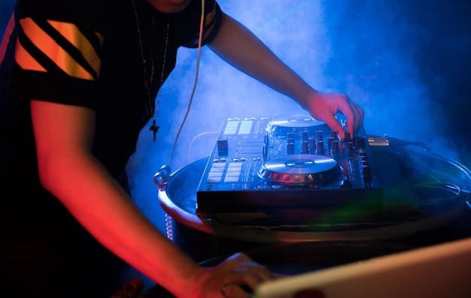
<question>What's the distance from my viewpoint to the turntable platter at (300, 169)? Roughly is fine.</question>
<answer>1.3 m</answer>
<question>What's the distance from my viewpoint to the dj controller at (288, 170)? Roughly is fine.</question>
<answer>1.3 m</answer>
